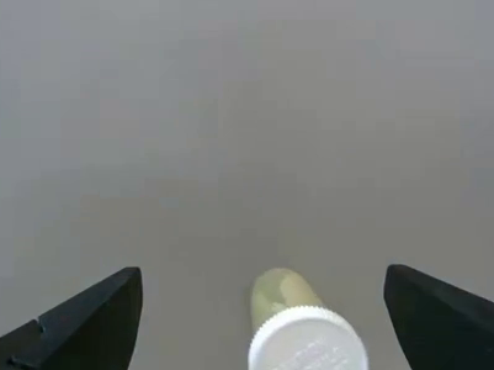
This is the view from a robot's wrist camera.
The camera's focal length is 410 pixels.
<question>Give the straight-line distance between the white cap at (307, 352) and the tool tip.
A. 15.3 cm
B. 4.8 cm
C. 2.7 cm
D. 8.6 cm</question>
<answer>C</answer>
